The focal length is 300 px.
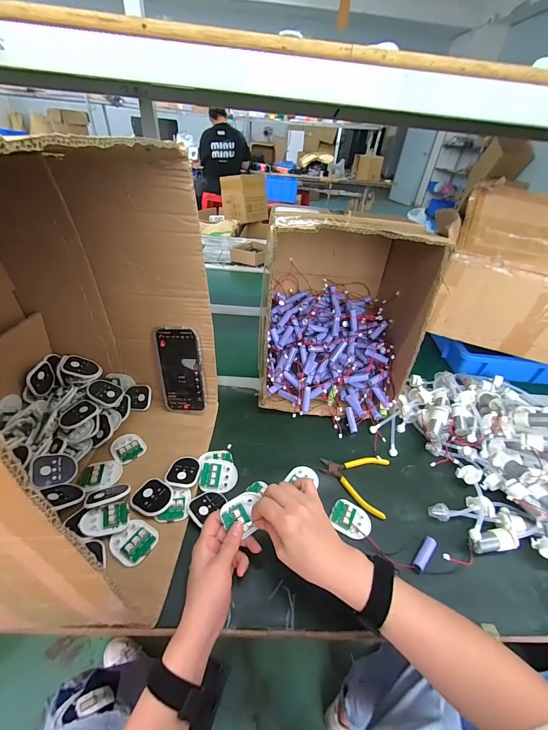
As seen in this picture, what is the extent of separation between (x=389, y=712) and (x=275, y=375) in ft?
1.871

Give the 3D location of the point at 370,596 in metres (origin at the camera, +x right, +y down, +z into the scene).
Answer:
(0.100, 0.239, 0.312)

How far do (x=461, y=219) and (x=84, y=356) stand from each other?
0.807m

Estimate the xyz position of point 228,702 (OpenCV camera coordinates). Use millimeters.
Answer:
(-118, 877, 784)

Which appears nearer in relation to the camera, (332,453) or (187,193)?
(187,193)

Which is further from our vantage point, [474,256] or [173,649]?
[474,256]

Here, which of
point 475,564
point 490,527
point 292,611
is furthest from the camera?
point 490,527

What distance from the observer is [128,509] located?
1.401 ft

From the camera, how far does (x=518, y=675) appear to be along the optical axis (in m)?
0.275

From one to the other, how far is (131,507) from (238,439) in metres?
0.199

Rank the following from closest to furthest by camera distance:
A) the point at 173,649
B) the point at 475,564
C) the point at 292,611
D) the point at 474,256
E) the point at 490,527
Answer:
the point at 173,649, the point at 292,611, the point at 475,564, the point at 490,527, the point at 474,256

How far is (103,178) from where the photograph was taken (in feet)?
1.280

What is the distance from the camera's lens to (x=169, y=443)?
0.528 m

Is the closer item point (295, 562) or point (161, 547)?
point (295, 562)

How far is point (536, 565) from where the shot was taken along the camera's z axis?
0.415m

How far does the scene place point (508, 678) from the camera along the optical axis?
0.887ft

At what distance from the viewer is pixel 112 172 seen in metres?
0.383

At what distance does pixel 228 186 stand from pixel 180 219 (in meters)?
2.046

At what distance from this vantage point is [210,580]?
332 mm

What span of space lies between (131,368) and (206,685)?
0.471m

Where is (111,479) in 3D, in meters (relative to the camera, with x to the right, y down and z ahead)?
(-0.249, 0.175, 0.464)

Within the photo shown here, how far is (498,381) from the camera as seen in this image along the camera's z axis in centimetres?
68.9

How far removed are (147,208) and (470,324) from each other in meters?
0.670
